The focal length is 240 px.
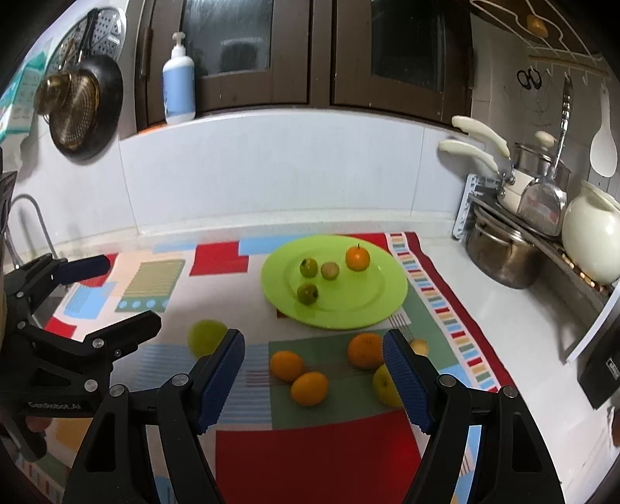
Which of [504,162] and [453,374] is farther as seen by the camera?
[504,162]

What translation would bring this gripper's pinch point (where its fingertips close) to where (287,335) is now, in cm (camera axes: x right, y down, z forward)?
(-3.3, 4.8, 15.4)

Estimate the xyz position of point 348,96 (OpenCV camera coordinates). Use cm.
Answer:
(7.0, -33.5, 38.2)

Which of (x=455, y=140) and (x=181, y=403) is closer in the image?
(x=181, y=403)

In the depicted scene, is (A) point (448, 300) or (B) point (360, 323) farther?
(A) point (448, 300)

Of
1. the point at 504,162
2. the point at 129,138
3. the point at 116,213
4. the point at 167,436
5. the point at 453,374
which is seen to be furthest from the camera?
the point at 116,213

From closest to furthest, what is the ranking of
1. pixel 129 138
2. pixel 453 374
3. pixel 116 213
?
pixel 453 374 < pixel 129 138 < pixel 116 213

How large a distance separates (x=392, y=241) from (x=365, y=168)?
0.15m

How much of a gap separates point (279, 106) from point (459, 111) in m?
0.43

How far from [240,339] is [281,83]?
456mm

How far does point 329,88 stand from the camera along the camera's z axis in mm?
371

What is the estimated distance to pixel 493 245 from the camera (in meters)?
0.36

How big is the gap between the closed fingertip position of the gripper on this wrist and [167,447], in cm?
9.7

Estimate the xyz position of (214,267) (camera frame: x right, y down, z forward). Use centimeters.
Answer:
(-17.2, 0.1, 39.2)

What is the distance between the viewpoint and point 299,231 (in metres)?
0.46

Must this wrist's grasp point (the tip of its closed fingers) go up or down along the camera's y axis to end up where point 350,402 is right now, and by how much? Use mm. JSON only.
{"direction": "down", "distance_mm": 101}

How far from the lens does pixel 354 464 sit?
6.19 inches

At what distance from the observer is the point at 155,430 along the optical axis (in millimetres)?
161

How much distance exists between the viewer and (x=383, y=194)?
0.45 m

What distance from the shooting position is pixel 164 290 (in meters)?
0.34

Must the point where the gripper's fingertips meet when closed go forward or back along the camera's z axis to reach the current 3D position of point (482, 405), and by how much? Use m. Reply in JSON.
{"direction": "back", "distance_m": 0.070}

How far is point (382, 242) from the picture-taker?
1.483 feet

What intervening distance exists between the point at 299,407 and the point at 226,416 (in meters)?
0.07

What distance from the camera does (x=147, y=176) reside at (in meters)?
0.35

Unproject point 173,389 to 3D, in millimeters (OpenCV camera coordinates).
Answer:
(-49, 44, 66)

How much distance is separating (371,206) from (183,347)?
41.4 cm

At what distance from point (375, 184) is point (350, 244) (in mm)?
132
